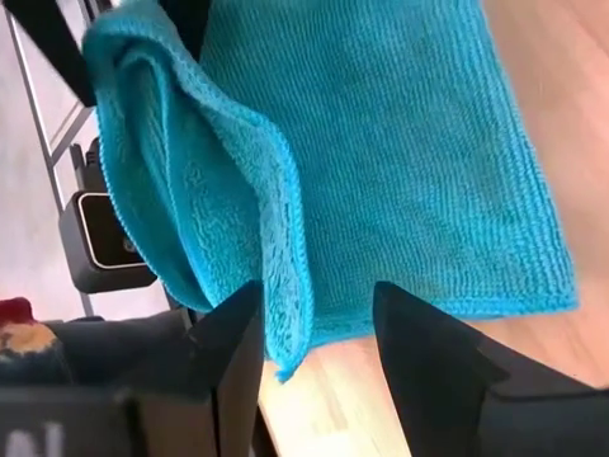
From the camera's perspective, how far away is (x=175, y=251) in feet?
0.53

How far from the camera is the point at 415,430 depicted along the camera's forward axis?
0.270ft

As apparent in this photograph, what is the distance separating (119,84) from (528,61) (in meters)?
0.13

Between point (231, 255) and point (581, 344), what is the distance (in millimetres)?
116

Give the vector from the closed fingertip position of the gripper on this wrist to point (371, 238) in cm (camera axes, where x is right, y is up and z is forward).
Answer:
(1.8, 1.5, 4.6)

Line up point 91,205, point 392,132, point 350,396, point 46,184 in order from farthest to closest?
point 46,184, point 91,205, point 350,396, point 392,132

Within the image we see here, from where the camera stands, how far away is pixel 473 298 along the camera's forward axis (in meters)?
0.14

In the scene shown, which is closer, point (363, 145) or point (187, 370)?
point (187, 370)

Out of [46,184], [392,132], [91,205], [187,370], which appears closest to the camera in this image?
[187,370]

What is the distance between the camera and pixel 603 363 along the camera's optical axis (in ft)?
0.41

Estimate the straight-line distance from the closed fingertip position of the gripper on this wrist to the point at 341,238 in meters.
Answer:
0.05

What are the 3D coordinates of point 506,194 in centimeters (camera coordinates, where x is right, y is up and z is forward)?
(6.4, 1.1, 13.2)

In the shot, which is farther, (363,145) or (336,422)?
(336,422)

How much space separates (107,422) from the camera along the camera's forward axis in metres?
0.03

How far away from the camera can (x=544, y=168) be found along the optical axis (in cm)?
13.2

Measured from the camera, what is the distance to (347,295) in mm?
159

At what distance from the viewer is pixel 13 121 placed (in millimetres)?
2334

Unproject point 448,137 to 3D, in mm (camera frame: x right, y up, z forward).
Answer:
(49, 31, 143)

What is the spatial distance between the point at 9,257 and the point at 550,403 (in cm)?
290.1

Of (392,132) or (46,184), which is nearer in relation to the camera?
(392,132)

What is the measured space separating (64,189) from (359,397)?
2.19m

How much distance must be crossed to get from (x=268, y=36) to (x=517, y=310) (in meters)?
0.13

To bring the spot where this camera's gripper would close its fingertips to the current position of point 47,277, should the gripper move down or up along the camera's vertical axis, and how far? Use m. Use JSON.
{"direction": "down", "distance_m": 0.232}

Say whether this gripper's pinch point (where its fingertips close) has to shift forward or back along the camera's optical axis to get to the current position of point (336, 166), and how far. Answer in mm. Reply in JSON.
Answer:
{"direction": "forward", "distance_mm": 49}

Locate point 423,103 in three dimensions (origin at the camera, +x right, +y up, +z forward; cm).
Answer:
(4.2, 4.4, 14.7)

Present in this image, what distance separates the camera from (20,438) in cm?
3.4
